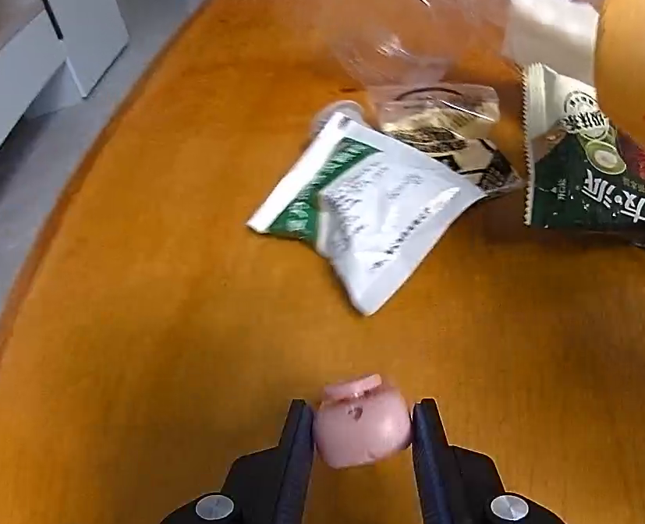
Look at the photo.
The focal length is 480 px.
Query: In this image, which is closer: the wooden table located at 176,313 or the green snack wrapper located at 597,180? Tell me briefly.
Result: The green snack wrapper sits closer.
Query: What distance is the white-green sachet located at 371,207 from the camera at in cm? Tell me briefly.
Result: I'd estimate 20.0 centimeters.
Query: What's the camera depth reading for the point at 92,60 in cm? Tell me briefly.
Result: About 133.8 centimeters.
Query: I want the one farther from the camera, the point at 401,411 or the point at 177,417. Tell me briefly.
Result: The point at 177,417, I'd say.
Query: Could you tell me how far apart the white-green sachet located at 371,207 and the green snack wrapper located at 597,180 really are in cm? Tell me briefly.
Result: roughly 9.8 centimeters
Query: What's the camera depth reading for the point at 633,384 in cm? Tell me briefly.
Result: Around 16.1 centimeters.
